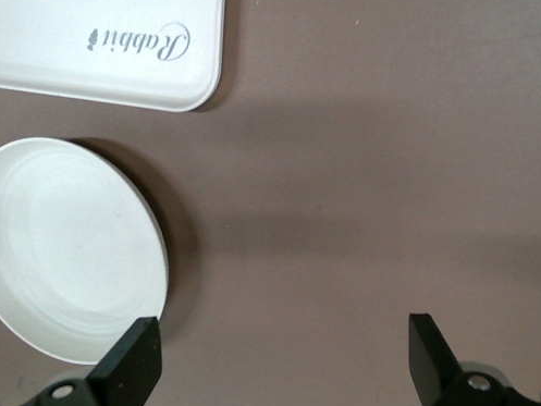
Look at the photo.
The lateral shift required before the jaws line up with the plate at (64, 246) is 20 cm to the left.
Along where the gripper points, the separation between its tips and the plate at (64, 246) is 20 cm.
